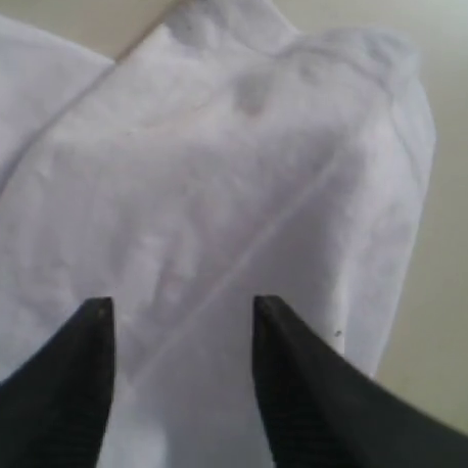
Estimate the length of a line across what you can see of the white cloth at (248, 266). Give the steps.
True size ≈ 18.0 cm
Opposite edges: (7, 184), (392, 315)
Size in pixels = √((392 − 7)² + (315 − 184)²) = 407 px
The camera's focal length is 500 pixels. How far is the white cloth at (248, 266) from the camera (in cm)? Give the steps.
Depth = focal length × true size ÷ size in pixels = 500 × 18.0 ÷ 407 = 22.1 cm
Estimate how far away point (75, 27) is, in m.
0.206
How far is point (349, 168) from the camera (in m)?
0.234
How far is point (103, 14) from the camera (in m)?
0.209
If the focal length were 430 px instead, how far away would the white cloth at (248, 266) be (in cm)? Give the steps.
Depth = focal length × true size ÷ size in pixels = 430 × 18.0 ÷ 407 = 19.0 cm
